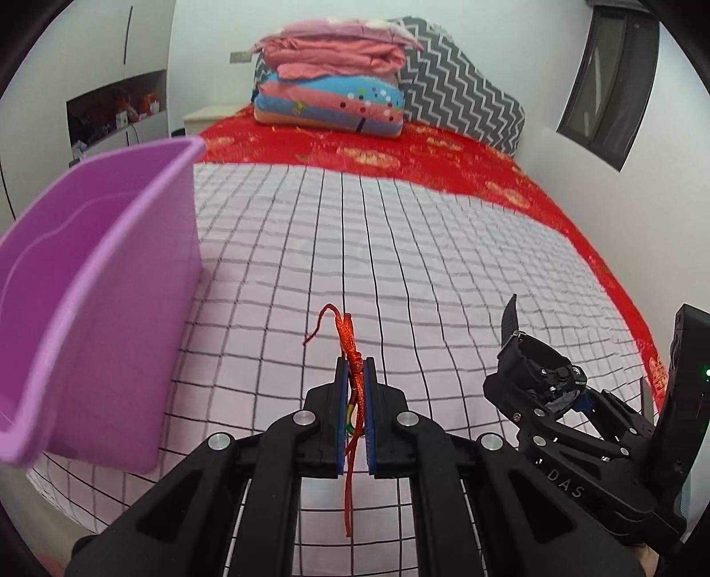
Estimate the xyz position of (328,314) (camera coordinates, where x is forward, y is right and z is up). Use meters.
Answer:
(0.351, -0.035, -0.023)

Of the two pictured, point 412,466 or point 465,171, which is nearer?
point 412,466

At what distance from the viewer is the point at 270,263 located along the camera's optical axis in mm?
388

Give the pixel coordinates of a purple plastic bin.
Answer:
[98, 284]

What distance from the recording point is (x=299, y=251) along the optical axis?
1.383 ft

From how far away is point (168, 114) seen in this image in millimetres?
1471

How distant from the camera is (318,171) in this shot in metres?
0.644

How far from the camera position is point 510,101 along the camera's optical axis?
1293 millimetres

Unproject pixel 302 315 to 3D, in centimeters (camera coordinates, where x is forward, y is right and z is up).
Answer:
(34.1, -6.7, -2.4)

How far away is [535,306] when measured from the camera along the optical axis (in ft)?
1.489

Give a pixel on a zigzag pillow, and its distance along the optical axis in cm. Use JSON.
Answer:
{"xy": [462, 98], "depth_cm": 132.6}

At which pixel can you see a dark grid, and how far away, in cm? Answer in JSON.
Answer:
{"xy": [400, 249], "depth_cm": 48.3}

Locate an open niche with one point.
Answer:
[120,107]

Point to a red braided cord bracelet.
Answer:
[351,342]

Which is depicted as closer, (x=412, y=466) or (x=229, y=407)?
(x=412, y=466)

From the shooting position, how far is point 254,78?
139.2 cm

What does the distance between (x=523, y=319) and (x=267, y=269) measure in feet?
1.440

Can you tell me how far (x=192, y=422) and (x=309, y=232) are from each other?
35.1 cm

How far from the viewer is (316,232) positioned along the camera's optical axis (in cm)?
46.7

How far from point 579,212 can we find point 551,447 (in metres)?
1.859

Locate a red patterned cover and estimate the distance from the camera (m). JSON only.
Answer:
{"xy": [377, 151], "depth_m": 0.907}

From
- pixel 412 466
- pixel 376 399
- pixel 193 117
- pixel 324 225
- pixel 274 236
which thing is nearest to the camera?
pixel 412 466

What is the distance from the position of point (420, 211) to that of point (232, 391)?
54.0cm
